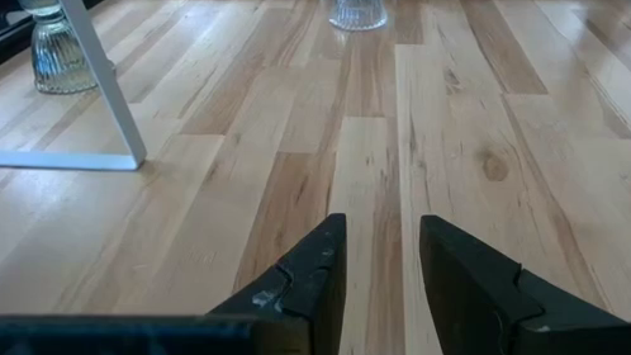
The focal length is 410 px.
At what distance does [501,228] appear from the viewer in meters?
0.232

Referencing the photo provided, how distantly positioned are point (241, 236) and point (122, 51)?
13.01 inches

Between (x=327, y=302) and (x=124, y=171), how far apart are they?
0.871 feet

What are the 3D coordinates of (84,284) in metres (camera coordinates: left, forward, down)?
(0.122, 0.228, 0.057)

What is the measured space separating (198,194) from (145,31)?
13.02 inches

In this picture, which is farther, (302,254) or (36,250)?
(36,250)

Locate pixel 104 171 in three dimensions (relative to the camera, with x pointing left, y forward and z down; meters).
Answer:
(0.148, 0.301, -0.004)

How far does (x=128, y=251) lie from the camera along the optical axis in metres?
0.243

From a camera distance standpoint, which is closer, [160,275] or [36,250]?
[160,275]

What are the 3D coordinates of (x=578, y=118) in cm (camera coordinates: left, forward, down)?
(-21.0, 31.0, -4.7)

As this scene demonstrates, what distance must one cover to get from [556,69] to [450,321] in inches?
14.86

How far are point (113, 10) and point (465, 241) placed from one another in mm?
631

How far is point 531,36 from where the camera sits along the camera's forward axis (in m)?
0.433

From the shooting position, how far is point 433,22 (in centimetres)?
47.8

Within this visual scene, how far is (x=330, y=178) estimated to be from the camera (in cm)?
27.8

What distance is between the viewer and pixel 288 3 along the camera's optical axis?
0.560 meters

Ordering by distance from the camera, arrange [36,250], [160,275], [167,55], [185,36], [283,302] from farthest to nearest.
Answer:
[185,36]
[167,55]
[36,250]
[160,275]
[283,302]

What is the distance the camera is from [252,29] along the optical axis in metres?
0.494

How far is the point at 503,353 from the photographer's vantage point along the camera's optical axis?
61 millimetres

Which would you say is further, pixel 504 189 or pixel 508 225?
pixel 504 189

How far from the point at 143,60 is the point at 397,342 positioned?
1.295ft

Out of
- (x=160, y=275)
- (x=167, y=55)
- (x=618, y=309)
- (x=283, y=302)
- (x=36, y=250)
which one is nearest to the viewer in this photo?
(x=283, y=302)

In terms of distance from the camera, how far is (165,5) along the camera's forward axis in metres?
0.582
